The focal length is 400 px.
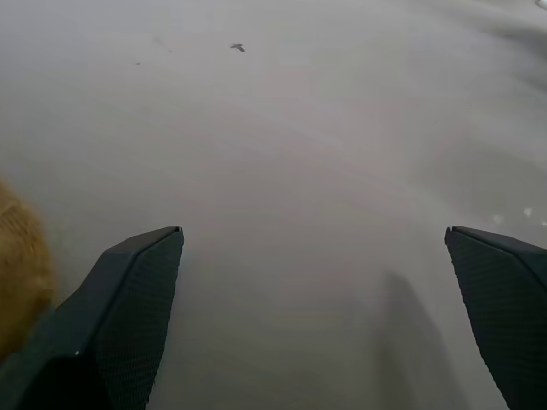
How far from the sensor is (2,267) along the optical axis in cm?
8.3

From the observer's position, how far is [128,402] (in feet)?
0.21

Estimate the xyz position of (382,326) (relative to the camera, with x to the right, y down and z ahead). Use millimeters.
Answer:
(28, 31, 100)

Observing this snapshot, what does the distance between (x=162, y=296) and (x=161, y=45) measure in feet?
0.41

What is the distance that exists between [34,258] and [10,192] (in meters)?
0.02

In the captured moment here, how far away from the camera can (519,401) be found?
0.07 m

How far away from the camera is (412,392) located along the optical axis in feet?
0.29

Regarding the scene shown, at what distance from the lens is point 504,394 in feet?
0.24

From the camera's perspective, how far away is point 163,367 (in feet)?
0.26

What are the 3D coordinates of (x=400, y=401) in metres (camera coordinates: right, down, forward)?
(0.029, 0.045, 0.088)

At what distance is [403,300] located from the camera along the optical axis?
0.345ft

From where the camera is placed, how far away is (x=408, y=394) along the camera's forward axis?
0.293 feet

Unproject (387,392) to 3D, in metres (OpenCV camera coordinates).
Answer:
(0.026, 0.043, 0.089)

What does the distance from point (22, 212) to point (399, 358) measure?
9.9cm

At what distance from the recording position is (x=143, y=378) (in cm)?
7.0

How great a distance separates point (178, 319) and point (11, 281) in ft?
0.12

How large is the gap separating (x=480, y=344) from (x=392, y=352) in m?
0.02
